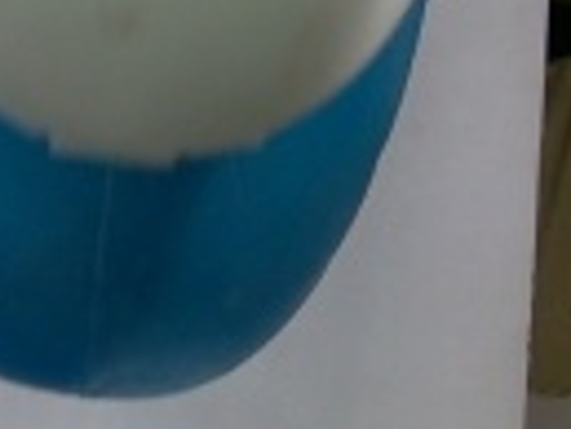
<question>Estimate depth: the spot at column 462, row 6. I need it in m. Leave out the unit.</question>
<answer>0.316</answer>
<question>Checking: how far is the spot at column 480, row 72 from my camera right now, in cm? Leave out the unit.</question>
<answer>32.0</answer>
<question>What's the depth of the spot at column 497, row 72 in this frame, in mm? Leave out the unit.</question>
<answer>321</answer>
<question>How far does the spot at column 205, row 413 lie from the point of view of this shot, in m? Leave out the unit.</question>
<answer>0.320</answer>
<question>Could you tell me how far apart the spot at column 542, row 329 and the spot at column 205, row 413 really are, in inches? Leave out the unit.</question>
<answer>7.9</answer>
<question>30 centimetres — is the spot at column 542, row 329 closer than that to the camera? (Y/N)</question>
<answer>N</answer>
